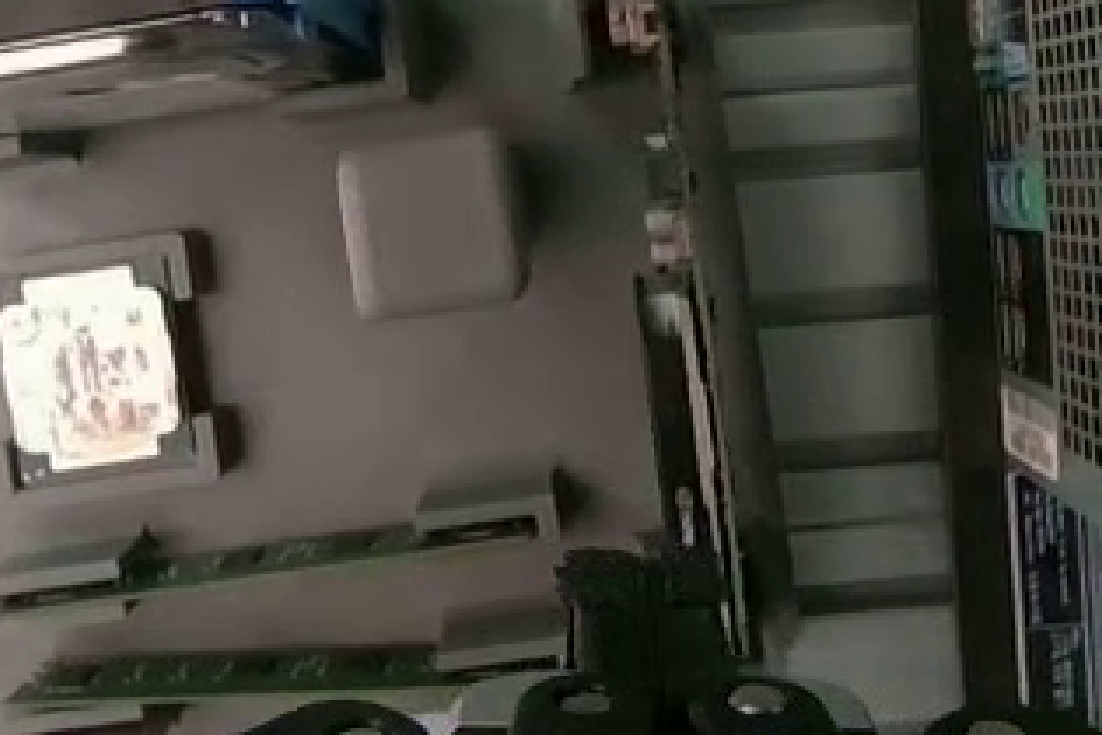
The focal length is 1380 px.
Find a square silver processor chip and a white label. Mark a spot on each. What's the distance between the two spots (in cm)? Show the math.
Square silver processor chip: pixel (92, 376), depth ≈ 35.0 cm
White label: pixel (1033, 421), depth ≈ 33.4 cm
Difference in the image plane ≈ 23.4 cm
Depth difference = 35.0 − 33.4 = 1.6 cm
Distance = √(difference in the image plane² + depth difference²) = √(23.4² + 1.6²) = 23.5 cm
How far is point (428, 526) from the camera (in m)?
0.347
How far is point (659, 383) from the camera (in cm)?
29.1
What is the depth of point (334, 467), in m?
0.363
